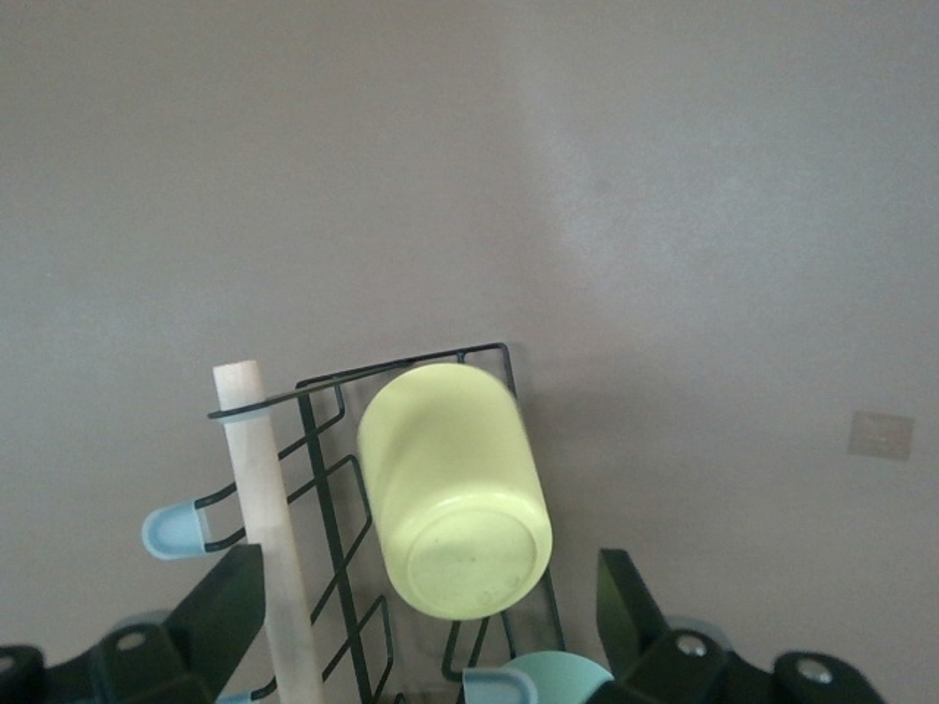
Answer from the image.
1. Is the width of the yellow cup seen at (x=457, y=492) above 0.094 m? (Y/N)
N
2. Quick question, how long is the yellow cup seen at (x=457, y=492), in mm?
98 mm
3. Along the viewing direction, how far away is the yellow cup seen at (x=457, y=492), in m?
0.18 m
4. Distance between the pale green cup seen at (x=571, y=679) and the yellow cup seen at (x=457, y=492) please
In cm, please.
12 cm
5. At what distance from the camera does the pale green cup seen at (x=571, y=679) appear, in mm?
240 mm
